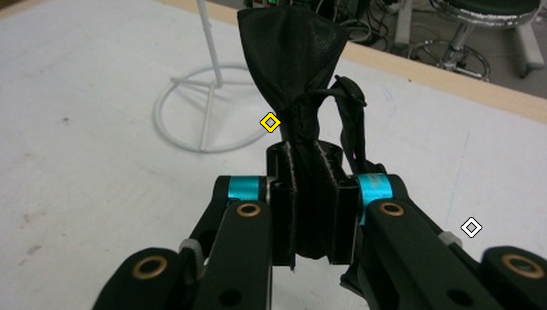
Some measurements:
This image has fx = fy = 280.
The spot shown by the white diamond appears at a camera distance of 21.0 cm.
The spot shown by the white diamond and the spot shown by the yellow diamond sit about 19.0 cm from each other.
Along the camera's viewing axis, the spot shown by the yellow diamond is 28.2 cm out.
